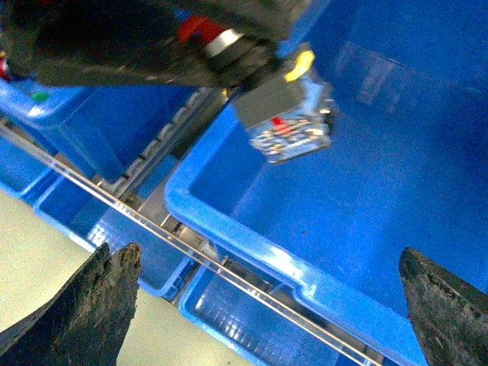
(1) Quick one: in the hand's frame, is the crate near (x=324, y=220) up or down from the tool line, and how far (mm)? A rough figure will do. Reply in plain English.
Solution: The gripper's vertical error to the crate near (x=324, y=220), expressed in its own frame, is 156 mm down.
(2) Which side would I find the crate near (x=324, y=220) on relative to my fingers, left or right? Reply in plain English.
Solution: For alignment with the crate near (x=324, y=220), the direction of travel is right.
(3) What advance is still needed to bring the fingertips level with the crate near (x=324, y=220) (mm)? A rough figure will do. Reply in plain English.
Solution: The approach-axis offset between the TCP and the crate near (x=324, y=220) is 231 mm.
